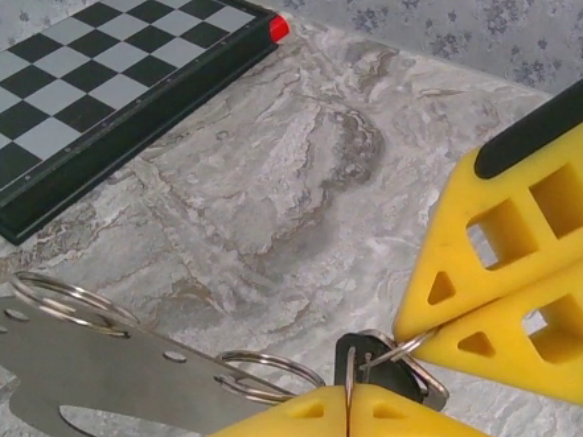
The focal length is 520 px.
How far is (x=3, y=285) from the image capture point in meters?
0.42

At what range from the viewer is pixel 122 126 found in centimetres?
48.0

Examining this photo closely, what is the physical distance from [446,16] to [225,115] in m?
0.32

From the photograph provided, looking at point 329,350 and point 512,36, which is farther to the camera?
point 512,36

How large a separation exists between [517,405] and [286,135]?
12.60 inches

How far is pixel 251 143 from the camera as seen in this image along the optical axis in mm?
514

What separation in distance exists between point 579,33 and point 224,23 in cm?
40.5

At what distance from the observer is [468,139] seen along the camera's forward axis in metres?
0.51

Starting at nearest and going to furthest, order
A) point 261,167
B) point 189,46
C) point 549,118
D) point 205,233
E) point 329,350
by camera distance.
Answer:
point 549,118 < point 329,350 < point 205,233 < point 261,167 < point 189,46

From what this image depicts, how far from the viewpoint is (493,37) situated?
2.062 ft

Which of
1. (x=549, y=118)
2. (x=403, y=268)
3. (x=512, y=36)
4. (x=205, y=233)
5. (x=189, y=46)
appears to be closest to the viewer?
(x=549, y=118)

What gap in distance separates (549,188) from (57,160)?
43.0 cm

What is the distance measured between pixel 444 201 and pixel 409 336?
0.03 m

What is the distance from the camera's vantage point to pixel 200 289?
0.41m

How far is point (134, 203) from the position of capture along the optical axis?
0.47m

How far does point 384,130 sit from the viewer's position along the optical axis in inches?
20.62

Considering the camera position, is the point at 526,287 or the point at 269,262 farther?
the point at 269,262

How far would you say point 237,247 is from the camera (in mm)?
434

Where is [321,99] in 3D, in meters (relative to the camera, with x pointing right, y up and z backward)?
(0.033, 0.127, -0.556)

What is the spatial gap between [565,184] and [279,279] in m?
0.34

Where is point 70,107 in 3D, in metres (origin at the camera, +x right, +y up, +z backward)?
(-0.199, 0.100, -0.487)

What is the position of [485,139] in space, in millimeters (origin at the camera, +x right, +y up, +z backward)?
(198, 81, -513)

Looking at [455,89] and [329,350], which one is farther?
[455,89]
